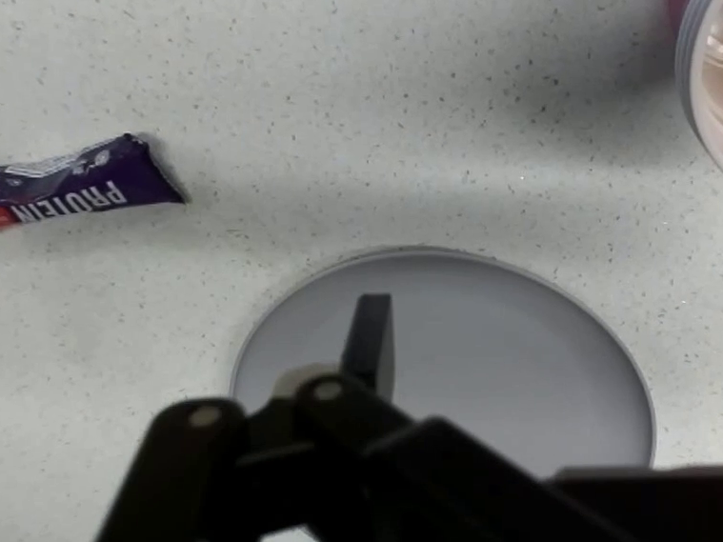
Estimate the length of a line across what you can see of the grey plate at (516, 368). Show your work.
Real size ≈ 23.3 cm
Opposite edges: (268, 312), (647, 397)
Size in the image = √((647 − 268)² + (397 − 312)²) = 388 px
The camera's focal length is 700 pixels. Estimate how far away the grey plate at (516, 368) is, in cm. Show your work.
Distance from the camera = focal length × real size / size in the image = 700 × 23.3 / 388 = 42.0 cm
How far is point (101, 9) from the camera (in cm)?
35.2
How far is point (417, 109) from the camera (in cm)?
35.7
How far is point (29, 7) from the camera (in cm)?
35.5
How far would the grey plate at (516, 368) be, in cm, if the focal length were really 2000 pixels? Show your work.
Distance from the camera = focal length × real size / size in the image = 2000 × 23.3 / 388 = 120.1 cm
